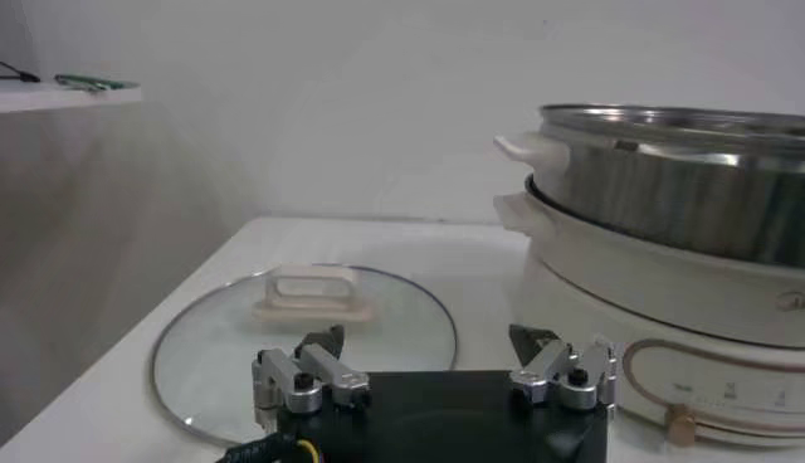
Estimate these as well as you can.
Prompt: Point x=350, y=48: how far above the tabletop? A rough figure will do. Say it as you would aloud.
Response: Twenty-seven centimetres.

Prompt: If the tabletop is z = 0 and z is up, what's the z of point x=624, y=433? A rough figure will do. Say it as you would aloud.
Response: Zero centimetres.

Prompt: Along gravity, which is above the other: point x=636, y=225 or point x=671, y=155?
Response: Point x=671, y=155.

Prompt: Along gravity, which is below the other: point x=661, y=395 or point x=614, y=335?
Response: Point x=661, y=395.

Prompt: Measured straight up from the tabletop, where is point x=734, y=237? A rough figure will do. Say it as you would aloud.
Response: Seventeen centimetres.

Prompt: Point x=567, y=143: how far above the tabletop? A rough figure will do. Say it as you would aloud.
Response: Twenty centimetres.

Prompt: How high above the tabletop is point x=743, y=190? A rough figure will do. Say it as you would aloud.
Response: Nineteen centimetres.

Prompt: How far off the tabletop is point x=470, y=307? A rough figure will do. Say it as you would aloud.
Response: Zero centimetres.

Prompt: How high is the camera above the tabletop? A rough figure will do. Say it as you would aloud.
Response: Twenty-five centimetres.

